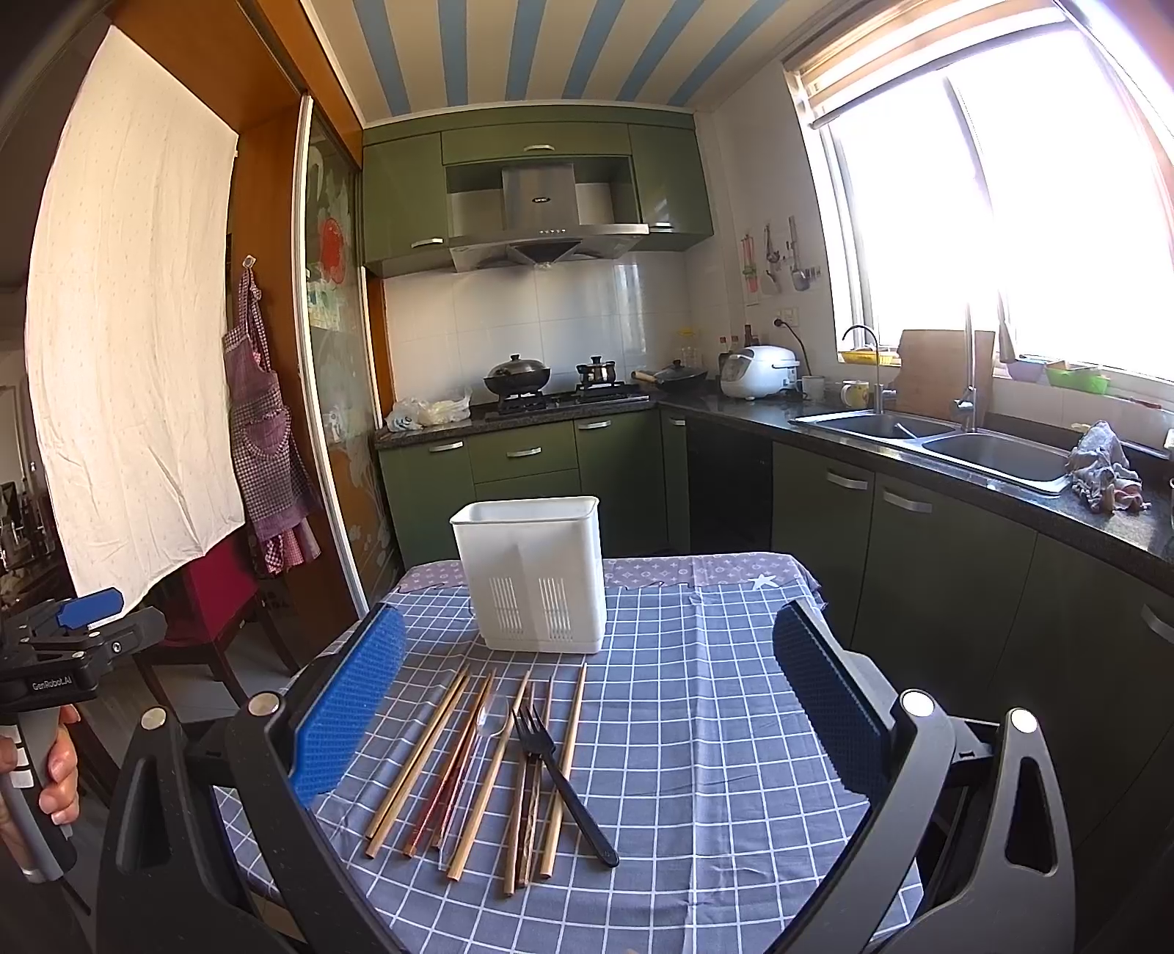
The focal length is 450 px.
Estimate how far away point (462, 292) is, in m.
2.227
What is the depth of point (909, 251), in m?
1.105
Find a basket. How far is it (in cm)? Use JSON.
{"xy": [532, 558], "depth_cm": 42.6}
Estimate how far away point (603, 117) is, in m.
1.745
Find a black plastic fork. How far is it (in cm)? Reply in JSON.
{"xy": [536, 740], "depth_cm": 33.1}
